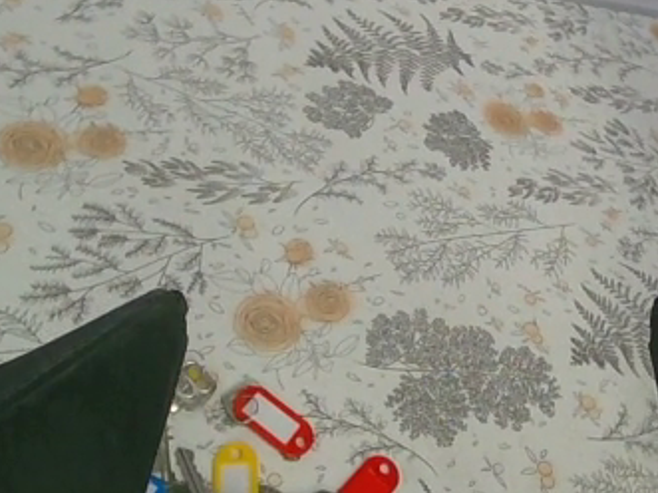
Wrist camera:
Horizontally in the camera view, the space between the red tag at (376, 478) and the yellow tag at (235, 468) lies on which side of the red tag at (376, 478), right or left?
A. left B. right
A. left
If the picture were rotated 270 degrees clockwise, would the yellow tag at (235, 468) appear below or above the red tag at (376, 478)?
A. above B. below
B. below
